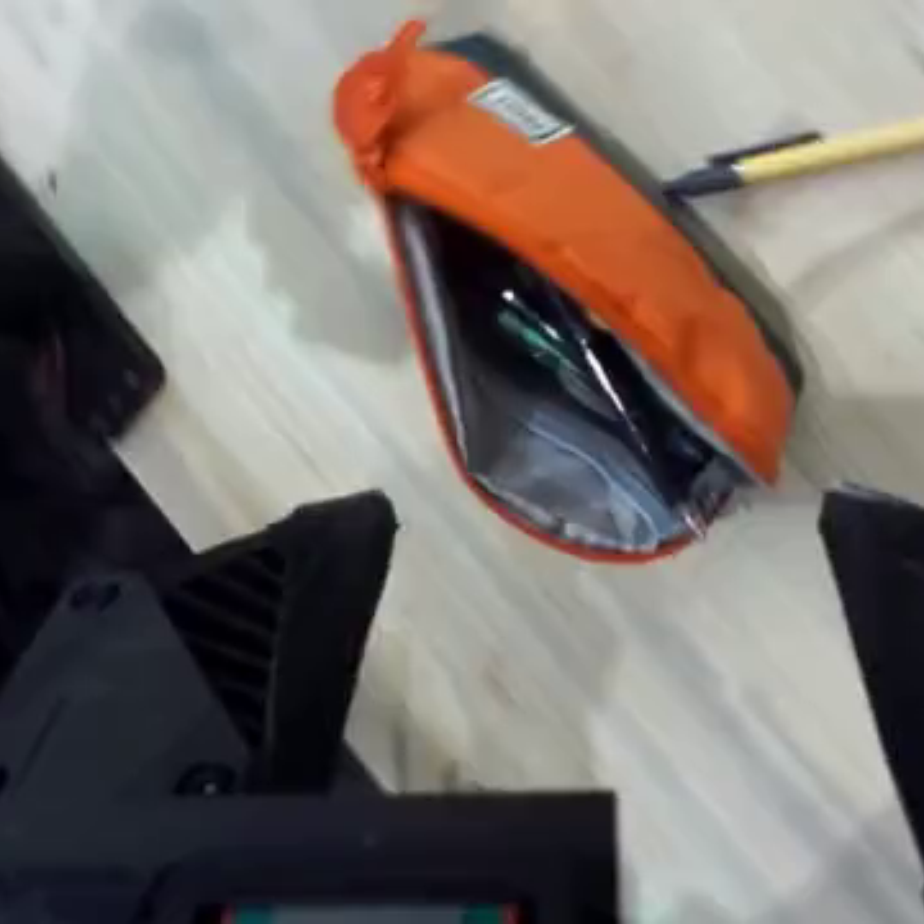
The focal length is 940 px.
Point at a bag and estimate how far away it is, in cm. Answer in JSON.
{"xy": [483, 178], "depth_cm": 32.1}
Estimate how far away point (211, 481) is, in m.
0.526
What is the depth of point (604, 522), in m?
0.363
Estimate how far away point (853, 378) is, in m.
0.379
